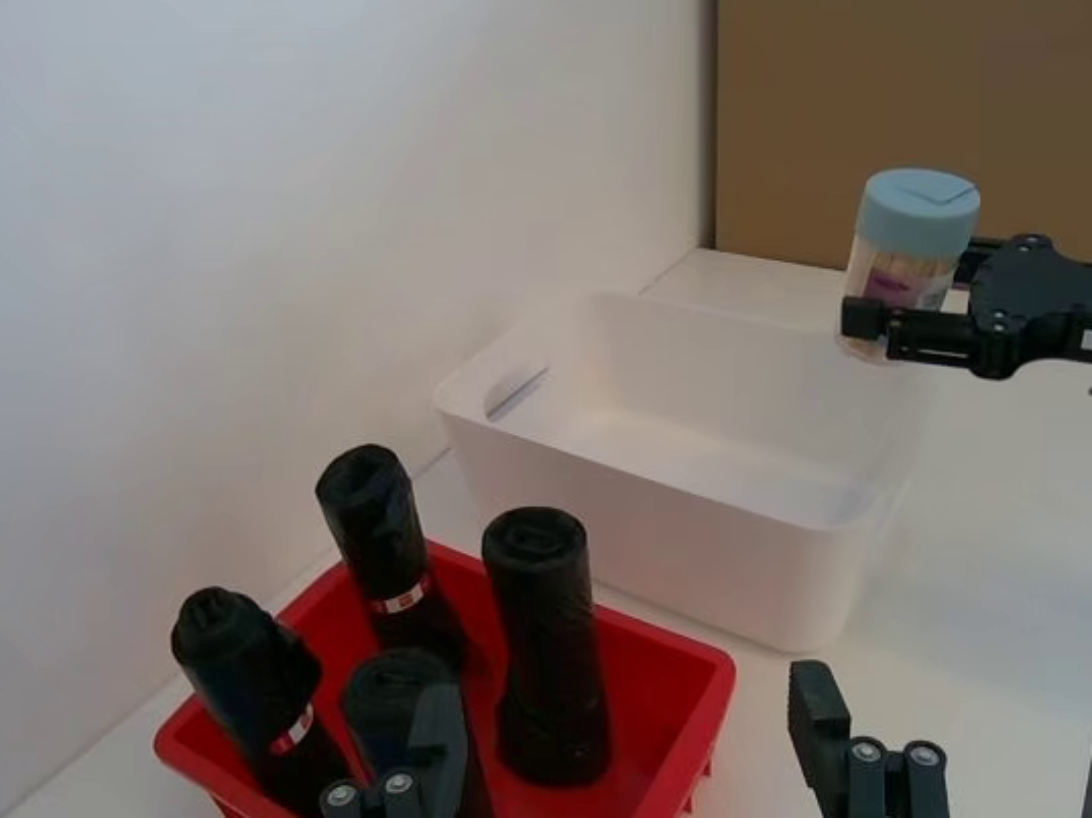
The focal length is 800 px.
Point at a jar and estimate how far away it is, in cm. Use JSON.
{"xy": [918, 214], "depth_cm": 34.7}
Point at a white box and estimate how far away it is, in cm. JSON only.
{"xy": [726, 456], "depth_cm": 64.0}
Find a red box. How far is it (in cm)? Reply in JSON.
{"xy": [668, 682], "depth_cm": 42.2}
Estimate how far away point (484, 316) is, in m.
0.691
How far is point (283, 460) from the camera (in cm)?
54.4
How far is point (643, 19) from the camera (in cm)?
78.4
